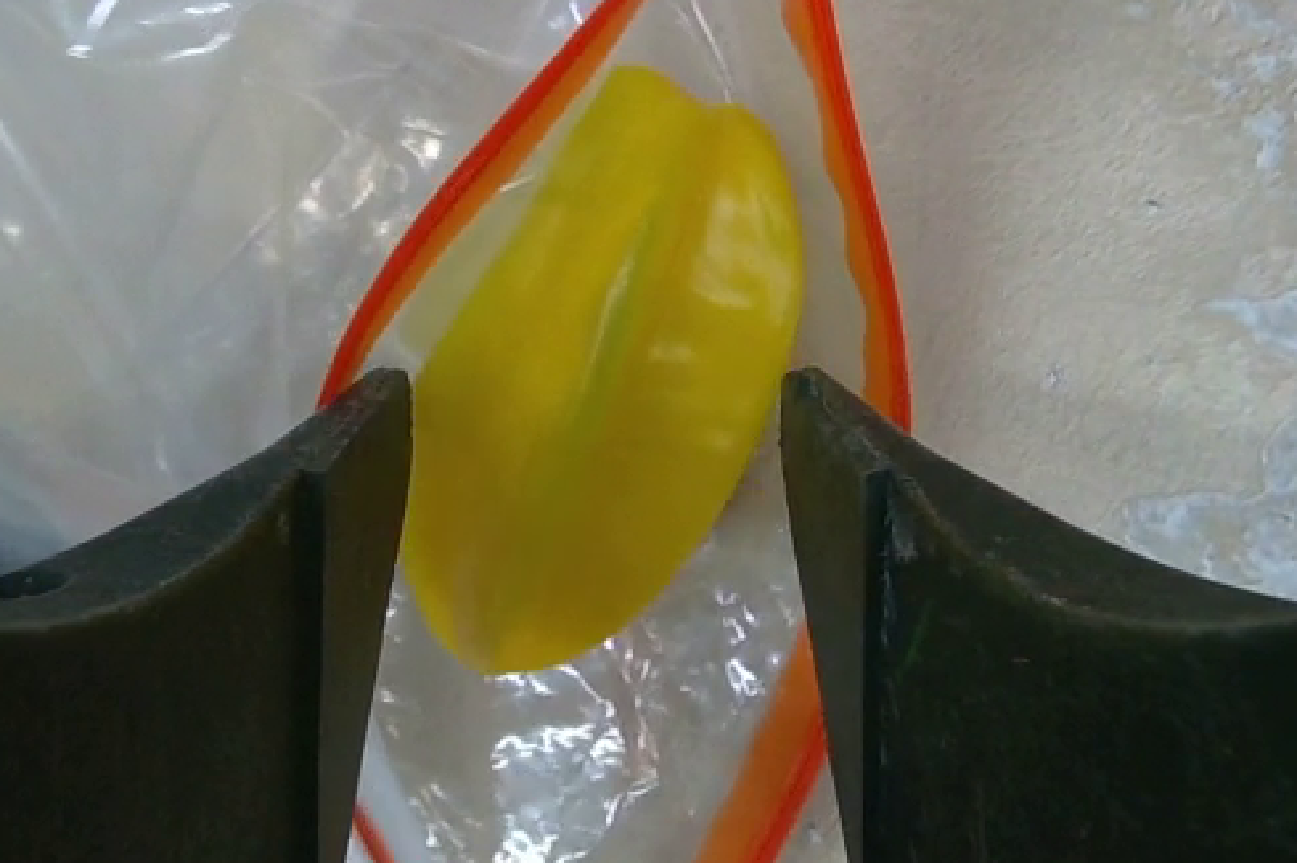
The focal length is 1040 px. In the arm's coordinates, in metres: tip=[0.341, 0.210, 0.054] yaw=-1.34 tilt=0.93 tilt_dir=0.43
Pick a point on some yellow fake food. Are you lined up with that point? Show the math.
Yellow fake food: pixel (599, 385)
Where the gripper would land if it went straight down: (594, 391)
Error right in the picture ≈ 0.002 m
Error up in the picture ≈ 0.001 m
Picture right, in the arm's axes = (cos(yaw), sin(yaw)) = (cos(-1.34), sin(-1.34)) = (0.229, -0.973)
Picture up, in the arm's axes = (-sin(yaw), cos(yaw)) = (0.973, 0.229)
Move = error right × picture right + error up × picture up = 0.002 × (0.229, -0.973) + 0.001 × (0.973, 0.229) = (0.001, -0.002) m
New position = tip + move = (0.341, 0.210) + (0.001, -0.002) = (0.342, 0.208) m
Length of the move = √(0.001² + (-0.002)²) = 0.002 m
Lined up (within 0.02 m)? 0.002 < 0.02, so yes
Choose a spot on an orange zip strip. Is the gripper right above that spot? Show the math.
Orange zip strip: pixel (758, 816)
Where the gripper would land if it went straight down: (594, 391)
Error right in the picture ≈ 0.018 m
Error up in the picture ≈ -0.082 m
Picture right, in the arm's axes = (cos(yaw), sin(yaw)) = (cos(-1.34), sin(-1.34)) = (0.229, -0.973)
Picture up, in the arm's axes = (-sin(yaw), cos(yaw)) = (0.973, 0.229)
Move = error right × picture right + error up × picture up = 0.018 × (0.229, -0.973) + (-0.082) × (0.973, 0.229) = (-0.076, -0.036) m
New position = tip + move = (0.341, 0.210) + (-0.076, -0.036) = (0.265, 0.174) m
Length of the move = √((-0.076)² + (-0.036)²) = 0.084 m
Lined up (within 0.02 m)? 0.084 ≥ 0.02, so no
